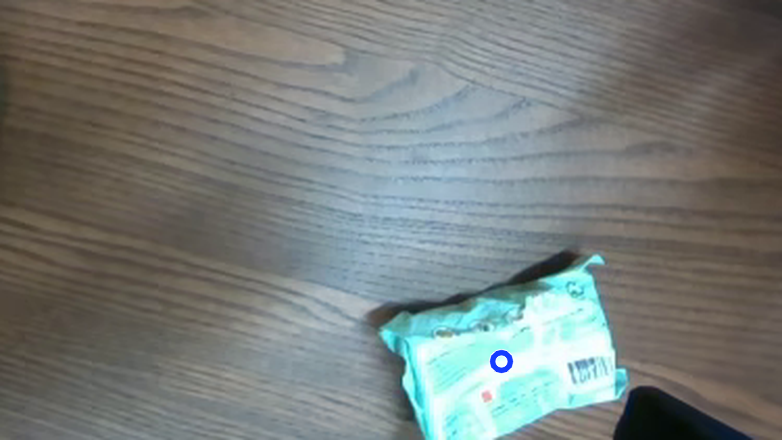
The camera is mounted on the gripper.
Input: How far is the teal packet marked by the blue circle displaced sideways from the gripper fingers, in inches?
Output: right by 4.0 in
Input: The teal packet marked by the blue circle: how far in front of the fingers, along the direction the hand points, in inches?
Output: ~7.4 in
